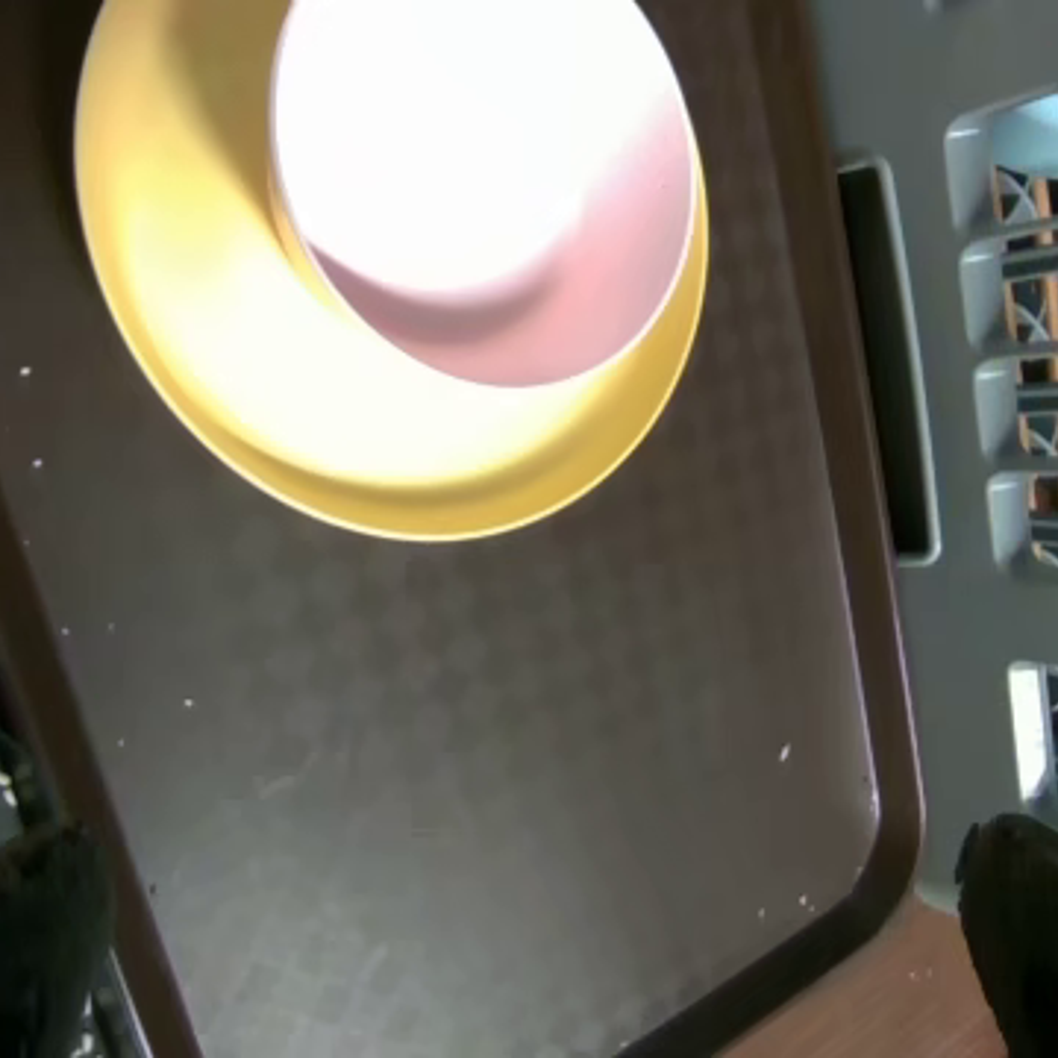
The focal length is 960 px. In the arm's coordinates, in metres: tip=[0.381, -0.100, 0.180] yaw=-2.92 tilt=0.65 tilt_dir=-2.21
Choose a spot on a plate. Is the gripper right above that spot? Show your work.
Plate: at (415, 454)
Spot straight below the gripper: (178, 624)
Error right in the picture: about 0.067 m
Error up in the picture: about 0.047 m
Picture right, in the arm's axes = (cos(yaw), sin(yaw)) = (cos(-2.92), sin(-2.92)) = (-0.976, -0.220)
Picture up, in the arm's axes = (-sin(yaw), cos(yaw)) = (0.220, -0.976)
Move = error right * picture right + error up * picture up = 0.067 * (-0.976, -0.220) + 0.047 * (0.220, -0.976) = (-0.055, -0.061) m
New position = tip + move = (0.381, -0.100) + (-0.055, -0.061) = (0.326, -0.161) m
Length of the move = sqrt((-0.055)^2 + (-0.061)^2) = 0.082 m
Lined up (within 0.02 m)? 0.082 >= 0.02, so no
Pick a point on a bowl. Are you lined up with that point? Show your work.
Bowl: at (486, 189)
Spot straight below the gripper: (178, 624)
Error right in the picture: about 0.087 m
Error up in the picture: about 0.127 m
Picture right, in the arm's axes = (cos(yaw), sin(yaw)) = (cos(-2.92), sin(-2.92)) = (-0.976, -0.220)
Picture up, in the arm's axes = (-sin(yaw), cos(yaw)) = (0.220, -0.976)
Move = error right * picture right + error up * picture up = 0.087 * (-0.976, -0.220) + 0.127 * (0.220, -0.976) = (-0.057, -0.143) m
New position = tip + move = (0.381, -0.100) + (-0.057, -0.143) = (0.324, -0.243) m
Length of the move = sqrt((-0.057)^2 + (-0.143)^2) = 0.154 m
Lined up (within 0.02 m)? 0.154 >= 0.02, so no
